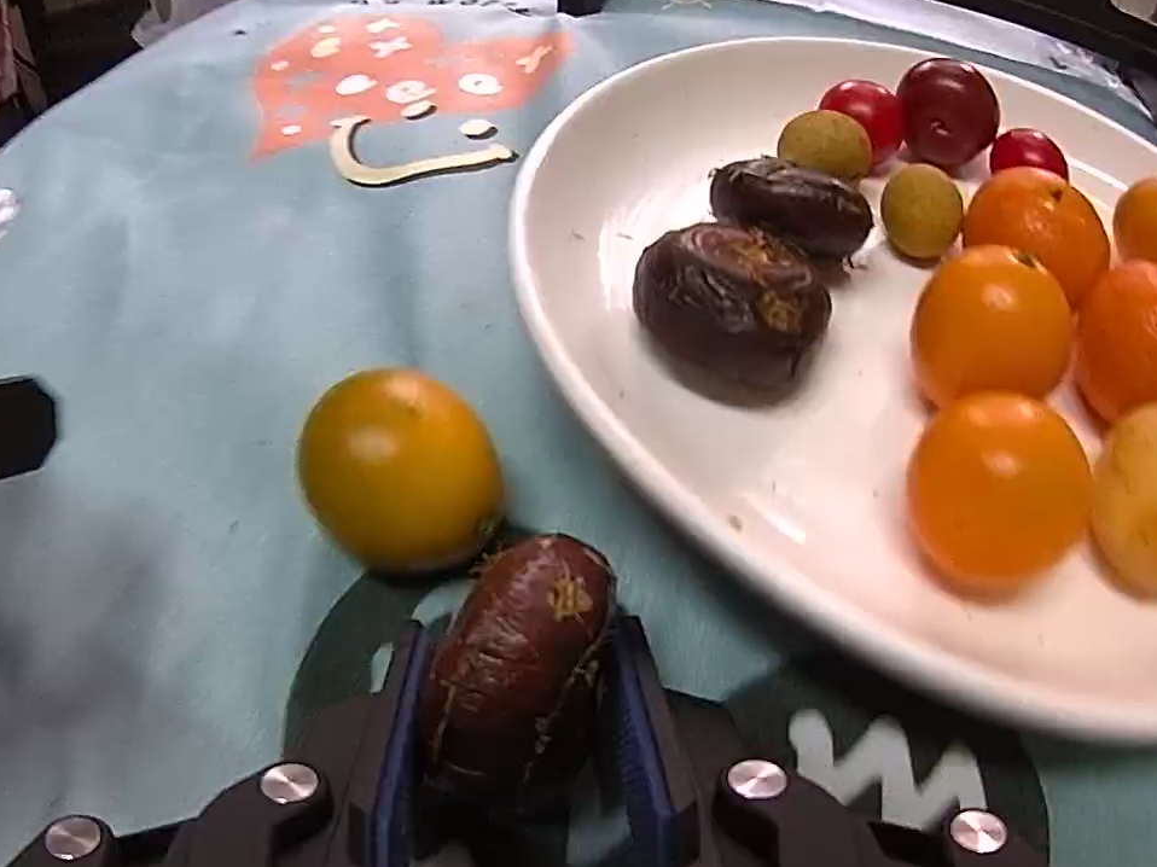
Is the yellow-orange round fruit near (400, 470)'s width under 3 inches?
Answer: Yes.
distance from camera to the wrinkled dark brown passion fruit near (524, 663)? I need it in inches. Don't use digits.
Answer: Four inches.
